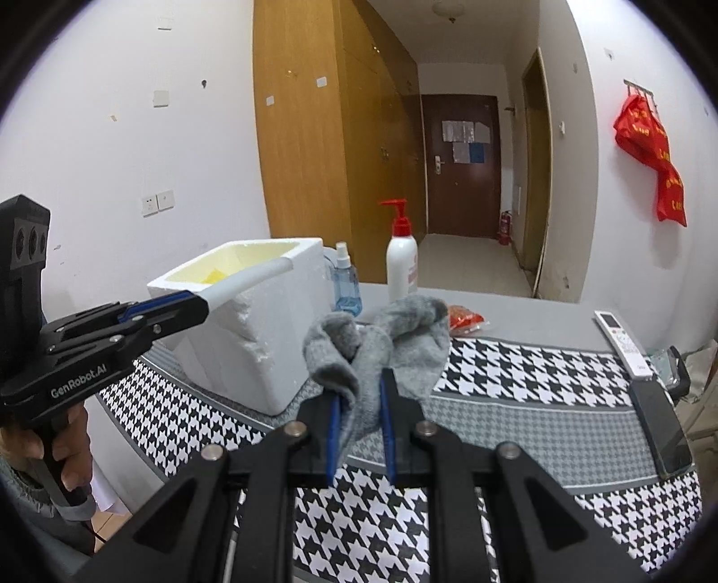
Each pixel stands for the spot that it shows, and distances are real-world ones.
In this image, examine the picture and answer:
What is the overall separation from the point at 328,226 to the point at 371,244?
0.387 m

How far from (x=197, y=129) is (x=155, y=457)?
56.81 inches

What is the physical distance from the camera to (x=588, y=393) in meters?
0.251

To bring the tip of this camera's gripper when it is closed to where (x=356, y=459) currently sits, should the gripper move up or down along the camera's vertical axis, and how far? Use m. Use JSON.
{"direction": "down", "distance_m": 0.113}

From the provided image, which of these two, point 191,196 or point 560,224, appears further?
point 560,224

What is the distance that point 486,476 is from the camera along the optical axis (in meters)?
0.062

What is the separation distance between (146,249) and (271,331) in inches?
43.94

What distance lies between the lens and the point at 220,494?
5.3 centimetres

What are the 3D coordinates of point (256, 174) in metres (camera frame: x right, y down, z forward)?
(-0.639, -0.808, 1.474)

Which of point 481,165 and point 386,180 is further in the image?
point 481,165

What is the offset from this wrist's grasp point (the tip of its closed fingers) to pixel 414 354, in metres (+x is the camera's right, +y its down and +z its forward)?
(0.026, -0.012, 0.005)

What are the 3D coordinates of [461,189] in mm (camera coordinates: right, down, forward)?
(1383, -1570, 3306)

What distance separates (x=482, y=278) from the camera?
7.705 ft

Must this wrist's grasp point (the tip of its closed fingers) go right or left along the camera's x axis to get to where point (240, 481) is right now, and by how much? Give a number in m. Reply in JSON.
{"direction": "left", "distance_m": 0.036}

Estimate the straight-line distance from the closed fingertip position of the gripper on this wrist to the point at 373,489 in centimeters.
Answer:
15.2

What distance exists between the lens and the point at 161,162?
2.888 feet

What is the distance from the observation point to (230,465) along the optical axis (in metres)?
0.064

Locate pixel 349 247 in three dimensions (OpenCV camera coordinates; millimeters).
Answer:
(-59, -330, 1549)

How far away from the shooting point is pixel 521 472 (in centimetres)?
5.5

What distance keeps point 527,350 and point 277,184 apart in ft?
5.269

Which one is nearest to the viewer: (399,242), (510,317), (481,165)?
(399,242)

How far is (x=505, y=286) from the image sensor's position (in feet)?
7.116

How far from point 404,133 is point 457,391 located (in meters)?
2.721

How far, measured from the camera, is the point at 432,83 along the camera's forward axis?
2703 mm

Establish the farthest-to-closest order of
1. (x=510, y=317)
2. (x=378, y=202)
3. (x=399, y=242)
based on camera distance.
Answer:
1. (x=378, y=202)
2. (x=510, y=317)
3. (x=399, y=242)

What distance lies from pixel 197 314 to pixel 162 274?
120.2 cm

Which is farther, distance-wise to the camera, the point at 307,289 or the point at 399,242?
the point at 399,242
